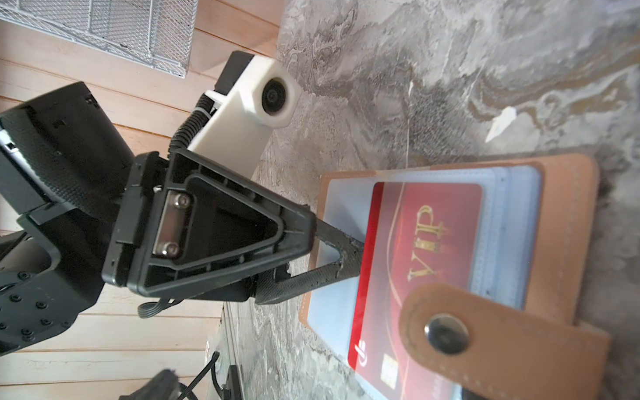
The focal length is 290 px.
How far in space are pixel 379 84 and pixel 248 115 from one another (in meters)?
0.09

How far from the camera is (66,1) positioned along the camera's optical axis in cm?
40.7

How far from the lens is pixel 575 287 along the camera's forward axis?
75 millimetres

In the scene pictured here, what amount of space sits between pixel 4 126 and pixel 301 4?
0.36 meters

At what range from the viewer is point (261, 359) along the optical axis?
1.085ft

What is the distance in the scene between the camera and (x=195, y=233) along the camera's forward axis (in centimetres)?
13.1

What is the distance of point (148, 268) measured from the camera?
4.91 inches

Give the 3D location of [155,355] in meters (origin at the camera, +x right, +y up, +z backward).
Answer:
(-0.356, -0.314, -0.620)

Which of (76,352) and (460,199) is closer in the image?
(460,199)

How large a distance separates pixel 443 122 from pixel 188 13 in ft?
1.54

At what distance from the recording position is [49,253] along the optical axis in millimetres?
173

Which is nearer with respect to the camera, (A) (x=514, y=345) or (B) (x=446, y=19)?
(A) (x=514, y=345)

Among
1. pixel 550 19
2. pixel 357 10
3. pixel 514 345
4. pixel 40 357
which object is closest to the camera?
pixel 514 345

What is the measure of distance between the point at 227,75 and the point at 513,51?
13.6 cm

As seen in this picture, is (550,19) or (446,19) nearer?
(550,19)

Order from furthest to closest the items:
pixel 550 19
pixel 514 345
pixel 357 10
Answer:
1. pixel 357 10
2. pixel 550 19
3. pixel 514 345

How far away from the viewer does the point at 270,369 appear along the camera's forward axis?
0.30 metres

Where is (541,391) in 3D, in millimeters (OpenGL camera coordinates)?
(49, -40, -63)

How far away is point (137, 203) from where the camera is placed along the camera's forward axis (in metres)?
0.13

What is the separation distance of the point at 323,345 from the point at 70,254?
168mm

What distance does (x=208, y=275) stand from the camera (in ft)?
0.43

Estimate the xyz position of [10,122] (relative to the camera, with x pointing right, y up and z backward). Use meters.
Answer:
(-0.152, 0.035, -0.147)

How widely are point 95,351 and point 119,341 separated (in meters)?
0.04
